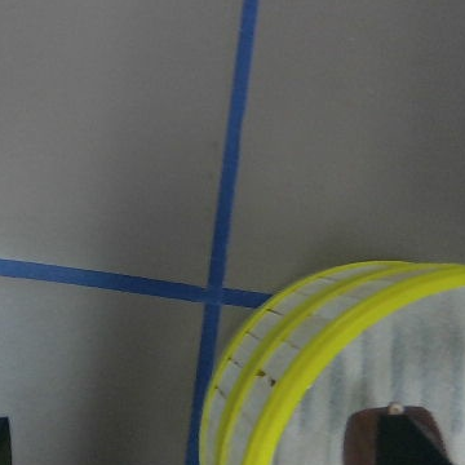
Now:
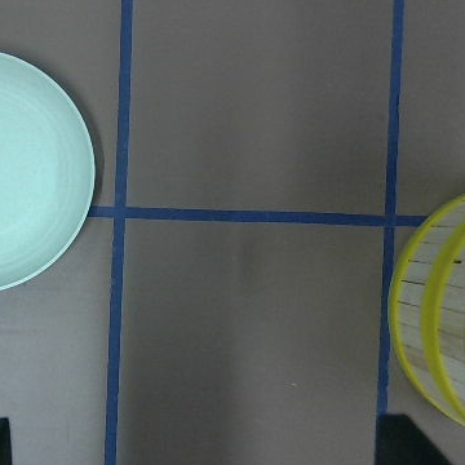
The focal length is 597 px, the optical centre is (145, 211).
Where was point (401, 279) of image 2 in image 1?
[215, 384]
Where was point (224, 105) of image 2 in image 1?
out of view
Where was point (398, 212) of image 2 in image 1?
[227, 284]
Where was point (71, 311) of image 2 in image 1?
out of view
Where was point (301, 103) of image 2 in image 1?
[100, 115]
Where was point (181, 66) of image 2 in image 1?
out of view
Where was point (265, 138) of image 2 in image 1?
[42, 159]
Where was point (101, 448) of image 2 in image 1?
out of view
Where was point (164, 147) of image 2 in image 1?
out of view
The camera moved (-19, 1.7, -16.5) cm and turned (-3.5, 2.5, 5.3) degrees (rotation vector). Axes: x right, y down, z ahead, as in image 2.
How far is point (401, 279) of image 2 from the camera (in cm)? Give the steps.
Same point in image 1: (215, 384)
Lens distortion: small
Corrected for the turn = (215, 384) rotated by (3.5, -2.5, -5.3) degrees = (202, 339)
Disparity in x = 202 - 401 = -199 px
Pixels from centre = 202 - 145 = 57 px
Depth = (focal length * move right - pixels from centre * move ahead) / disparity = (597 * (-19) - 57 * (-16.5)) / (-199) = (-11343 - (-940.5)) / (-199) = -10402.5 / (-199) = 52.3 cm
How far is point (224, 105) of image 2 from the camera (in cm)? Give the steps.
Same point in image 1: out of view, so can't triangulate
Estimated depth ≈ 52.8 cm
